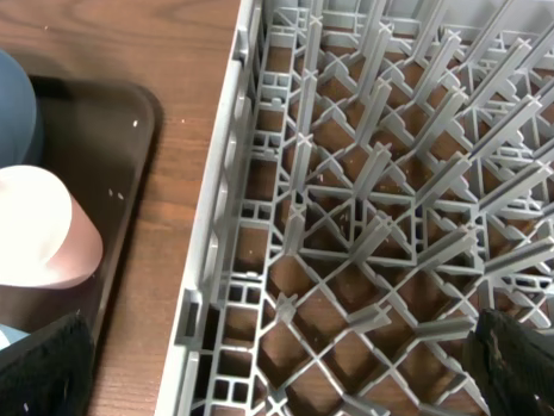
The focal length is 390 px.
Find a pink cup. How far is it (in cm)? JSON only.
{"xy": [25, 244], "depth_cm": 23.0}
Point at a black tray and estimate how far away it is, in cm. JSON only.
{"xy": [97, 115], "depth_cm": 36.5}
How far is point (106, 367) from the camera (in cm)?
28.3
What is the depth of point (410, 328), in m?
0.292
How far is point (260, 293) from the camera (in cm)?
29.2
